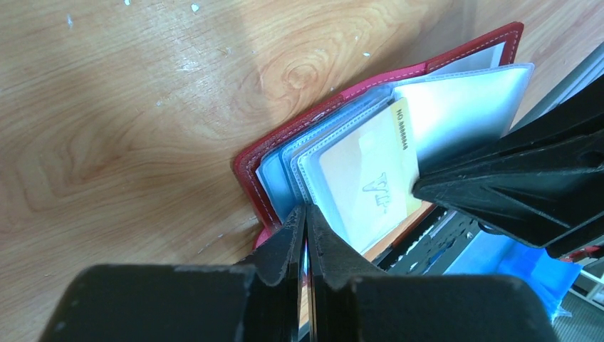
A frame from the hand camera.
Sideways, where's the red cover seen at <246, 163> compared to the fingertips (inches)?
left: 0.9

